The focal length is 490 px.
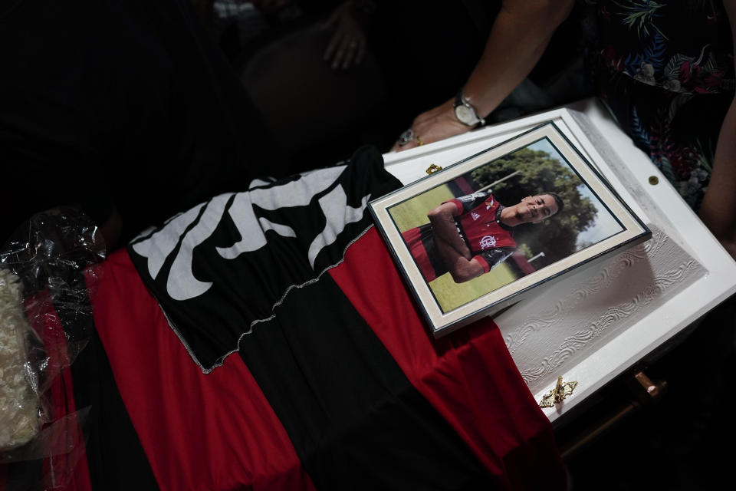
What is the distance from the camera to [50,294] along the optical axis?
2.57 ft

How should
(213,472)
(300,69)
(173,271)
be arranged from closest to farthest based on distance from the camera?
1. (213,472)
2. (173,271)
3. (300,69)

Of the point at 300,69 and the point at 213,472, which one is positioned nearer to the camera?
the point at 213,472

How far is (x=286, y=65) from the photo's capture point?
1223mm

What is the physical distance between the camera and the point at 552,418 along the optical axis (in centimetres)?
76

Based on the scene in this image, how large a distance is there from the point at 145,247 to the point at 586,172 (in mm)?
757

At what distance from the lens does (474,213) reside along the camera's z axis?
768 mm

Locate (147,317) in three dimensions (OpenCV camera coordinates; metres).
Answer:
(-0.37, 0.12, 0.82)

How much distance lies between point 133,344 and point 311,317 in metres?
0.30

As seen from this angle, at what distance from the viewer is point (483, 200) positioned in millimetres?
775

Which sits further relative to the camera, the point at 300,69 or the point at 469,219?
the point at 300,69

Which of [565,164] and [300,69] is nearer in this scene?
[565,164]

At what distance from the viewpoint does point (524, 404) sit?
741mm

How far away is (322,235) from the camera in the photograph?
81cm

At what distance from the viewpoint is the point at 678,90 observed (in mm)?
802

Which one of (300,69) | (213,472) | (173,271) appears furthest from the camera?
(300,69)

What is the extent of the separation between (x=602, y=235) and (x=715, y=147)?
0.28 m

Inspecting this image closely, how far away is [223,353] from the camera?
2.52 ft

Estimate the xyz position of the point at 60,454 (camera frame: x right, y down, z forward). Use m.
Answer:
(-0.44, 0.30, 0.70)

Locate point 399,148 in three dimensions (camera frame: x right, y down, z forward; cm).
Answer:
(7, -21, 106)

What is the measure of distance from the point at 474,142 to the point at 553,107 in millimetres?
218

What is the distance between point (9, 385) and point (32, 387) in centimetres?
3

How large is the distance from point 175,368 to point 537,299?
0.57 meters
